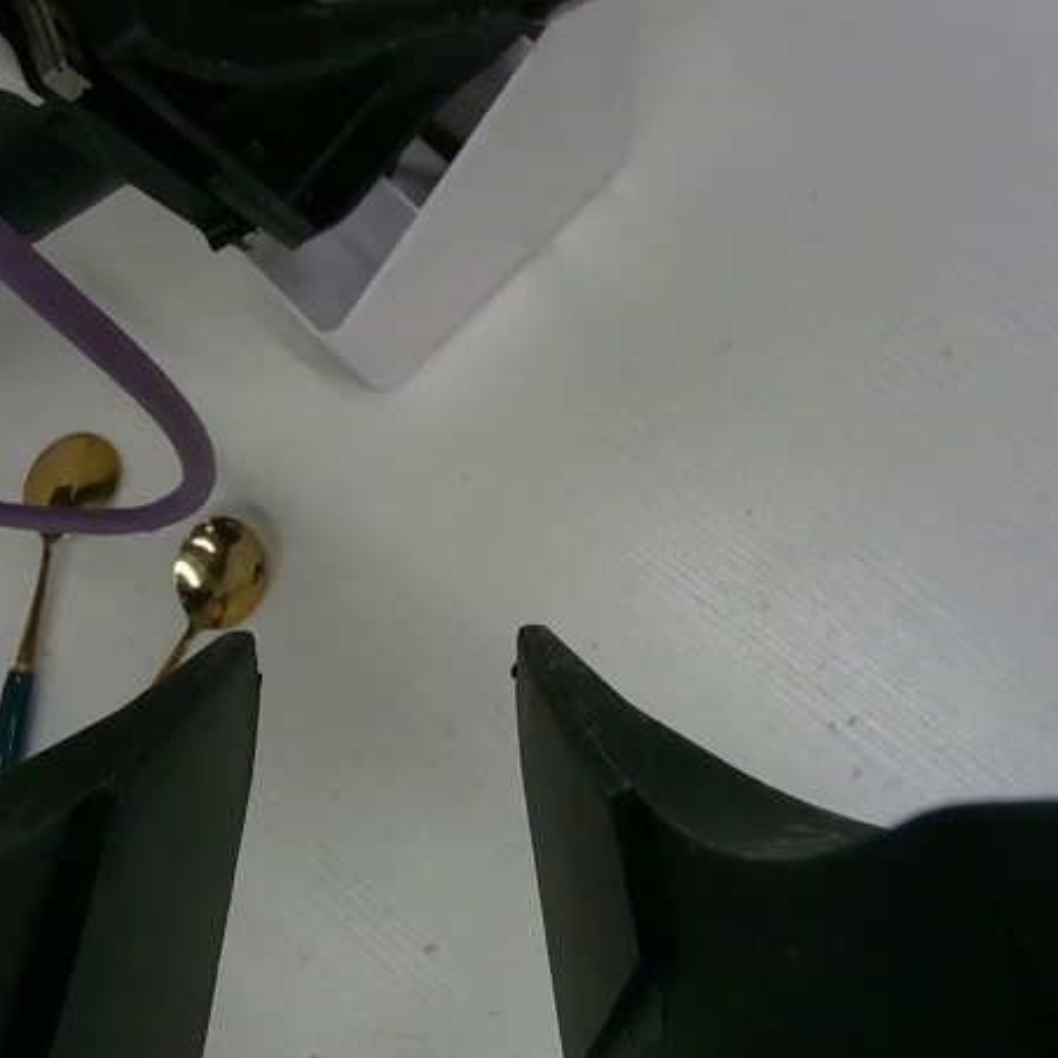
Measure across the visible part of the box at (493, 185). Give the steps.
Real size ≈ 14.0 cm
Edge pixels: (305, 326), (637, 78)
Size in pixels = sqrt((637 - 305)^2 + (326 - 78)^2) = 414 px
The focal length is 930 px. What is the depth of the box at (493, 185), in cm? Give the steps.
Distance from the camera = focal length * real size / size in pixels = 930 * 14.0 / 414 = 31.4 cm
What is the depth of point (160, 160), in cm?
21.1
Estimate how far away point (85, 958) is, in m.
0.07
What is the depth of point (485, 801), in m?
0.35
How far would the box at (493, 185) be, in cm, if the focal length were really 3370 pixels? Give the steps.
Distance from the camera = focal length * real size / size in pixels = 3370 * 14.0 / 414 = 114.0 cm
